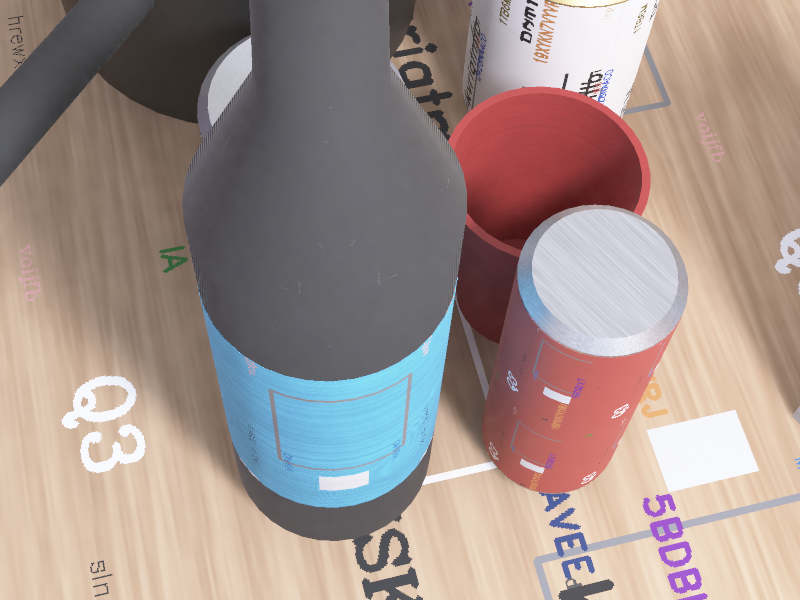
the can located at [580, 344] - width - 5.2 cm
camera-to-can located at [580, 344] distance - 39.8 cm
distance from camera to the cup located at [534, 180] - 52.9 cm
